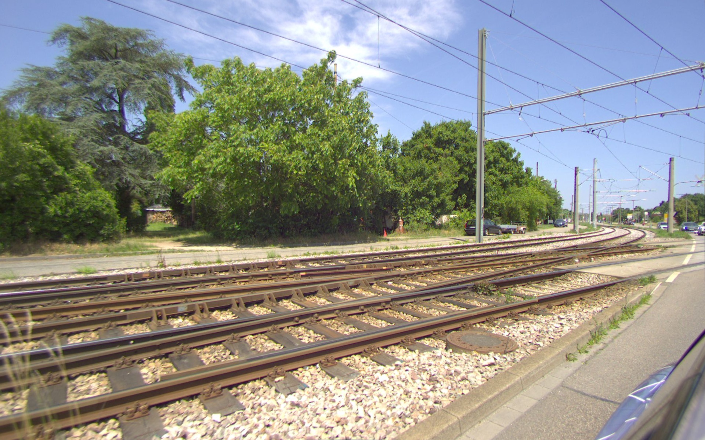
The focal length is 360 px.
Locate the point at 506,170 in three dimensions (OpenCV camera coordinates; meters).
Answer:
(18.19, -4.97, 41.84)

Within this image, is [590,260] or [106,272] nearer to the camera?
[106,272]

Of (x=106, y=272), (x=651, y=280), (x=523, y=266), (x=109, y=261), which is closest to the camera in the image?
(x=651, y=280)

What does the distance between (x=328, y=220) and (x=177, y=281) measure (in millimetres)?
15114

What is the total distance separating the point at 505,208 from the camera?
39.4 m

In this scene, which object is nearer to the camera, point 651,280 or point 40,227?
point 651,280

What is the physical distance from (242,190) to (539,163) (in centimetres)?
5330

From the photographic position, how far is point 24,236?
13.1 meters

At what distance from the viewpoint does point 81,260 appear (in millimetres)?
12607

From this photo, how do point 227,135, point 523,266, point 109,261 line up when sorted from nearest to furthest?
point 523,266
point 109,261
point 227,135

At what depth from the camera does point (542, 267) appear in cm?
1141

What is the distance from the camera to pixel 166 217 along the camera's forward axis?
163ft

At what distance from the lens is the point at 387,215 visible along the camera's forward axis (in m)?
32.2

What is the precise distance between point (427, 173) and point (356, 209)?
11.9m

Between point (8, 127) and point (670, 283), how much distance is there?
22.0 metres

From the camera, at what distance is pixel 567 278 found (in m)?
9.68

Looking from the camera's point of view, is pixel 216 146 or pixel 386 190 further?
pixel 386 190

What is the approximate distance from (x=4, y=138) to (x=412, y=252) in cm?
1486

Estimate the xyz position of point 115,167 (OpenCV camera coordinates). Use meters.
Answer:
(-15.33, -3.07, 24.00)

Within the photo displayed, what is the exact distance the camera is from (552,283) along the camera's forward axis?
29.8ft

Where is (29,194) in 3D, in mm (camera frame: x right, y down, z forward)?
(-11410, -740, 13059)

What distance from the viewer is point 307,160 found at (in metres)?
18.0

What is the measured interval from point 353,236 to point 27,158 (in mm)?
16310
